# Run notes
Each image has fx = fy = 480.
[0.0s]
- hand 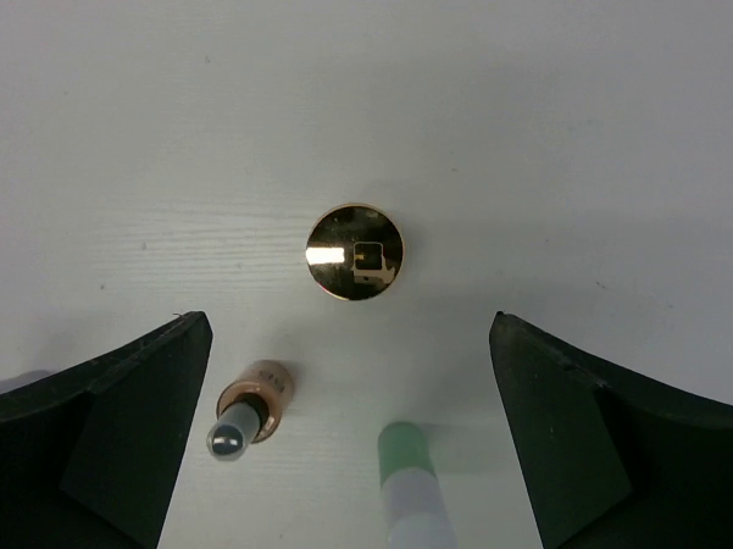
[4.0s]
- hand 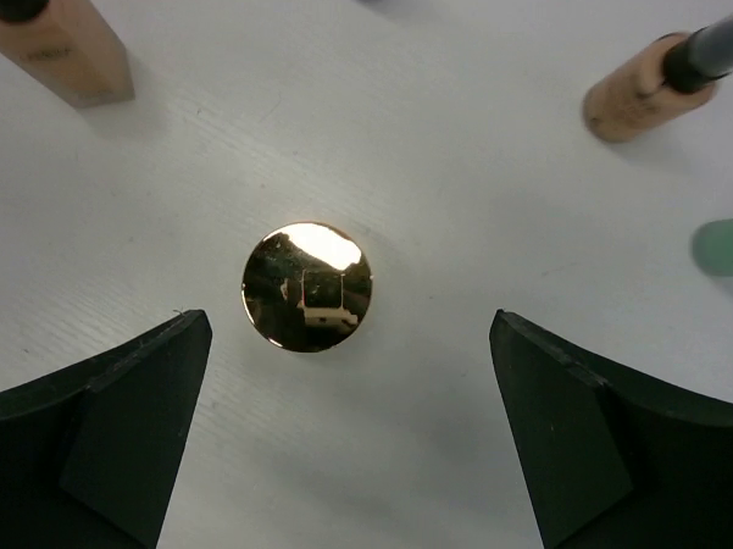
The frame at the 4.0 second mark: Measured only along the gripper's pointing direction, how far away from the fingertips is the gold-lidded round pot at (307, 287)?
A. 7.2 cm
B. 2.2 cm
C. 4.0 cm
C
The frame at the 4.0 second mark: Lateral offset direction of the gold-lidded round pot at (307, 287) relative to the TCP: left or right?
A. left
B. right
A
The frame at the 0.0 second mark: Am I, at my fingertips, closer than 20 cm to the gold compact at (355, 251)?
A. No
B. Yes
B
